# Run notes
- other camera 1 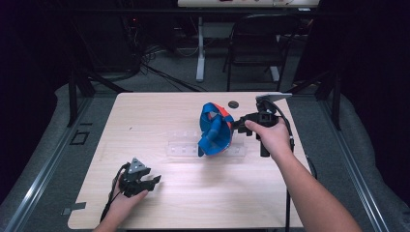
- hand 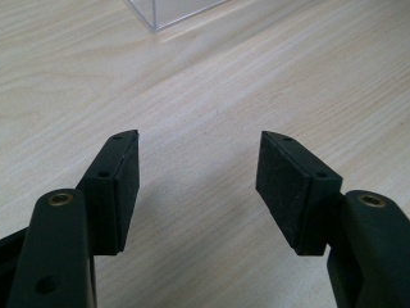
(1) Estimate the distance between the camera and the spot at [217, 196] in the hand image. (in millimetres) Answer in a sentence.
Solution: The depth of the spot at [217, 196] in the hand image is 124 mm.
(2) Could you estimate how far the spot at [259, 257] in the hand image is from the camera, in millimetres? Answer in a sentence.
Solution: The spot at [259, 257] in the hand image has a depth from the camera of 114 mm.
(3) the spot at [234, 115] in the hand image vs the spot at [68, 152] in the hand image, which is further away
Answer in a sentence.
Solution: Comparing how far the spot at [234, 115] in the hand image and the spot at [68, 152] in the hand image are from the camera, the farther is the spot at [234, 115] in the hand image.
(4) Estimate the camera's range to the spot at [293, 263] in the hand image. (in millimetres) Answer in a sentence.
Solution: The camera is separated from the spot at [293, 263] in the hand image by 113 mm.
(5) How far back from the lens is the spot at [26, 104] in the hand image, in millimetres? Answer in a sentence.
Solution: The spot at [26, 104] in the hand image appears at a camera distance of 131 mm.
